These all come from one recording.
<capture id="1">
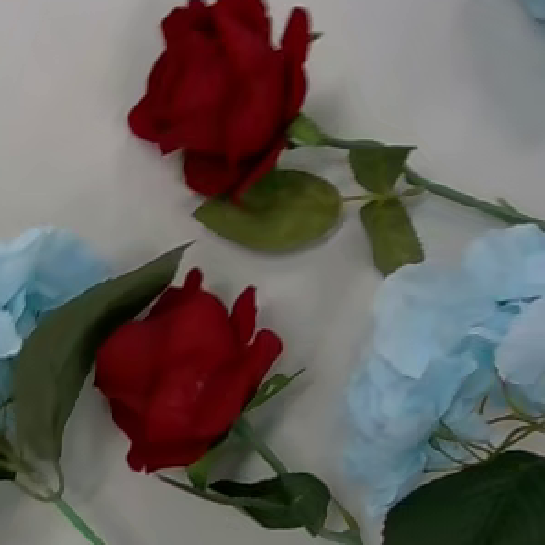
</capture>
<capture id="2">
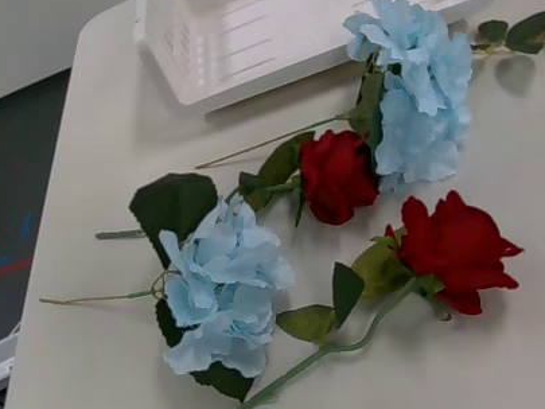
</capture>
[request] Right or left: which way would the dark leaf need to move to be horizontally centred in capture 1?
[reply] left
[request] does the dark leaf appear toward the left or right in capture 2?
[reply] left
